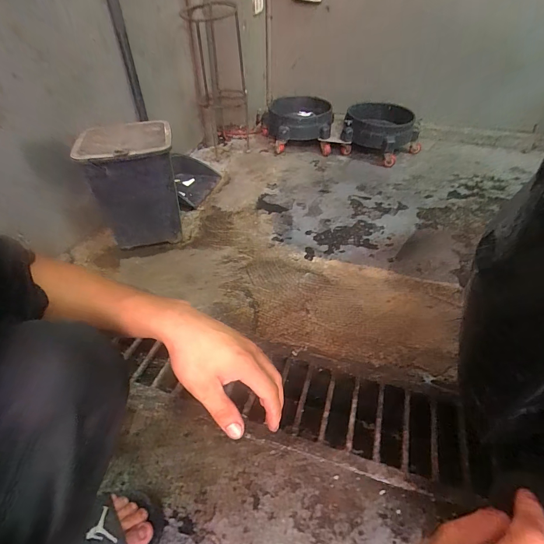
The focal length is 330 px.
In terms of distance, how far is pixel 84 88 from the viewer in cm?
90.7

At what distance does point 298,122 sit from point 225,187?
1.453 ft

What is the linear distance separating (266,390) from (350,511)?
36.0 cm

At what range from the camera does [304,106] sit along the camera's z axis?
1.623m

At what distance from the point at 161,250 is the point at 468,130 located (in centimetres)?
149.7

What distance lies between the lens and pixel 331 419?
32.31 inches

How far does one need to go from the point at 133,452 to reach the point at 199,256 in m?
0.532

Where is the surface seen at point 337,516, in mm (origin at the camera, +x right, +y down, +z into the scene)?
(104, 389, 534)

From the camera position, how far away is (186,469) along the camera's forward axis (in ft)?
1.906

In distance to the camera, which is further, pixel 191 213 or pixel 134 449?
pixel 191 213

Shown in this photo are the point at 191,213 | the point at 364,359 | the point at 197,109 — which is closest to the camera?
the point at 364,359

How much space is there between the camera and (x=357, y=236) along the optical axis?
106.2 cm

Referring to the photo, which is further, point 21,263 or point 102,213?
point 102,213

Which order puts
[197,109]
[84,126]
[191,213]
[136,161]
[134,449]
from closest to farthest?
[134,449] → [136,161] → [84,126] → [191,213] → [197,109]

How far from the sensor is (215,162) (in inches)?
56.57

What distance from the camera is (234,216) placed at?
1.135 m

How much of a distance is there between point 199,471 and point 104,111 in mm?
969

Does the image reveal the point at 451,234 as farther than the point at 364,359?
Yes

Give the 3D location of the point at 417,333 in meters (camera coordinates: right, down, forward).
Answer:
(0.344, 0.146, 0.789)

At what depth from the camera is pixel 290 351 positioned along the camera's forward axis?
0.756 metres

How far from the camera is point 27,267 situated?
346mm

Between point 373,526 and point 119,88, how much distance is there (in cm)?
125.7

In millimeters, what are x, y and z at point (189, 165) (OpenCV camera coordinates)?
(-331, -431, 1328)
